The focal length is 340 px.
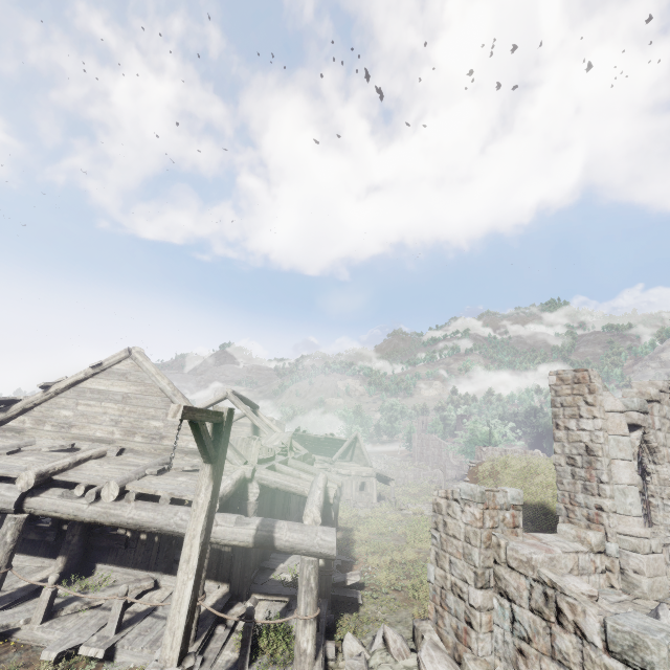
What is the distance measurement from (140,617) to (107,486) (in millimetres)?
2902

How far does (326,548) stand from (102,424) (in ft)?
26.2

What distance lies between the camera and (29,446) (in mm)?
9734

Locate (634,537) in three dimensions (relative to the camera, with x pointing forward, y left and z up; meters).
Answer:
(8.16, -7.30, -4.93)

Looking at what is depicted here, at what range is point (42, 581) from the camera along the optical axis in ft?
26.3

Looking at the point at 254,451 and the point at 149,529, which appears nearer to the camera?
the point at 149,529

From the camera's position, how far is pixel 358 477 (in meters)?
31.1

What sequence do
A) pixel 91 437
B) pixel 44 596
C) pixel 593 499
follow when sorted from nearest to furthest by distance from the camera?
pixel 44 596, pixel 593 499, pixel 91 437

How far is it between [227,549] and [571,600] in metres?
7.78

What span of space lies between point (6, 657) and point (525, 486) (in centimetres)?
1762

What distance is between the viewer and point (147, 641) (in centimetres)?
664

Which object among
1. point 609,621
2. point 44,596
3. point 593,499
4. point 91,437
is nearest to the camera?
point 609,621

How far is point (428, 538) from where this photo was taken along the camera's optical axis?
45.9 feet

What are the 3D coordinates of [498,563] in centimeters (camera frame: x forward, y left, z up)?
(626, -306, -427)

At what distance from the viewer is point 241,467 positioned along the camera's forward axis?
32.1ft

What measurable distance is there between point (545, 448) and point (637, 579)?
57.2 meters

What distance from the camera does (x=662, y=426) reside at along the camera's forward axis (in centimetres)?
1123

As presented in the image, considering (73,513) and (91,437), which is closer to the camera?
(73,513)

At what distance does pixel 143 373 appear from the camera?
35.5ft

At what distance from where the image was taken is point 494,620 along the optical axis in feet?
19.9

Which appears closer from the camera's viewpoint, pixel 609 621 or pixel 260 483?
pixel 609 621

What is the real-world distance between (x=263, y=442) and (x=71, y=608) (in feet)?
33.1

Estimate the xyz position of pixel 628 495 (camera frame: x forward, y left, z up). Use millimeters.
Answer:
(8523, -7471, -4089)
